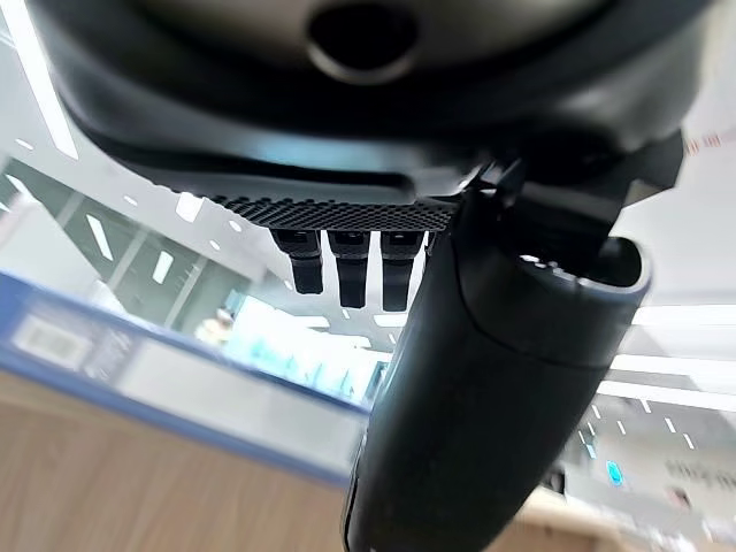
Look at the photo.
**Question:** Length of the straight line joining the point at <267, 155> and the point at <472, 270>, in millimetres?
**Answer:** Around 42 millimetres.

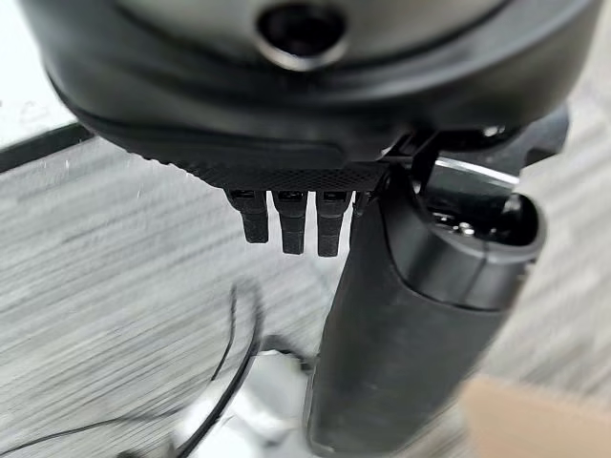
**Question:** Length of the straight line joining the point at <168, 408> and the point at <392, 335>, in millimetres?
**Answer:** Around 601 millimetres.

